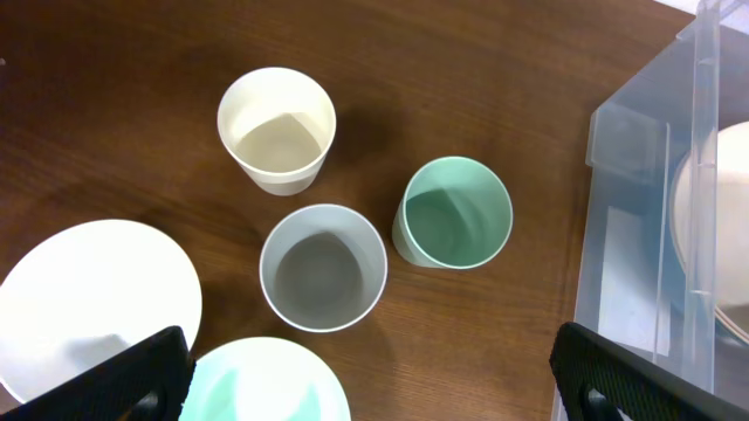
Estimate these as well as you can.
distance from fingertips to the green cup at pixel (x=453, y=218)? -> 24 centimetres
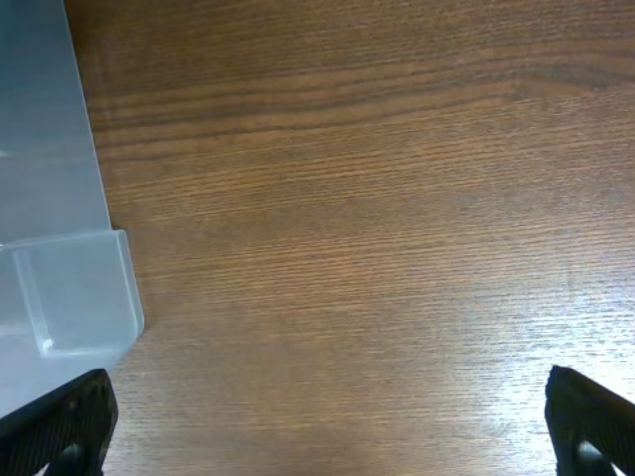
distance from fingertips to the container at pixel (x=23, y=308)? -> 26 centimetres
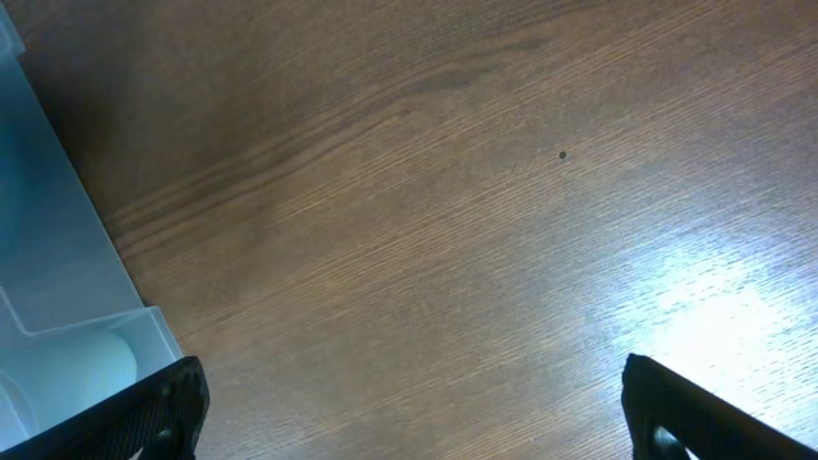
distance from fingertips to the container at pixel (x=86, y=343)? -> 26 centimetres
